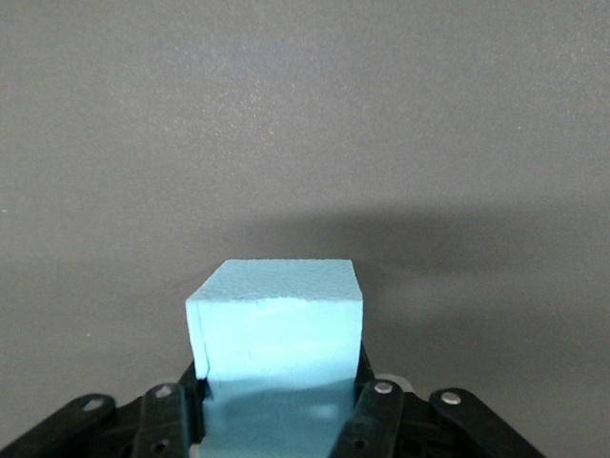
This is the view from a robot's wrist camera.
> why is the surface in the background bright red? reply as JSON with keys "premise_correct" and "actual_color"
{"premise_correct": false, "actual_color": "grey"}
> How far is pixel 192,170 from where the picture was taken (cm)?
The range from the camera to pixel 192,170 is 16.6 cm.
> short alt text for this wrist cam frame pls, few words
Black gripper with a pale blue block
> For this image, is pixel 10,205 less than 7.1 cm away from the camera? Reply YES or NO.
NO
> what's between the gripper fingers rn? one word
Block
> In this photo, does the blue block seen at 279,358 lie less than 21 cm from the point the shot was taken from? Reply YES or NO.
YES
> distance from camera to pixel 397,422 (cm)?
Seen from the camera, pixel 397,422 lies at a depth of 9.7 cm.
